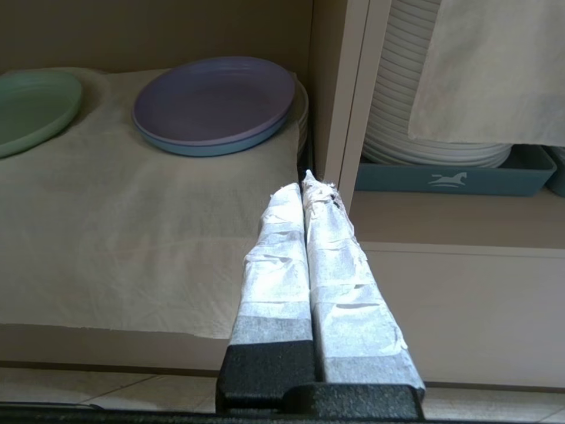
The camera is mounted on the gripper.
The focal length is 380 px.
Question: Find the depth of the spot at (42,164).
Answer: 40.4 cm, roughly.

Question: Please verify whether the lens is less than 92 cm from the spot at (453,161). (yes/no)
Answer: yes

Question: The spot at (184,47) — depth?
Answer: I'd say 60.5 cm.

Question: Given 60 cm, is the spot at (255,101) nearer the camera than that? (yes/no)
Answer: yes

Question: If I'm looking through this camera, how far away is the spot at (145,188)?
Answer: 39.8 cm, roughly.

Question: Let me know the depth of the spot at (473,143).
Answer: Somewhere near 43.1 cm.

Question: Estimate how far from the lens the spot at (551,137) is.
Answer: 43.0 cm from the camera.

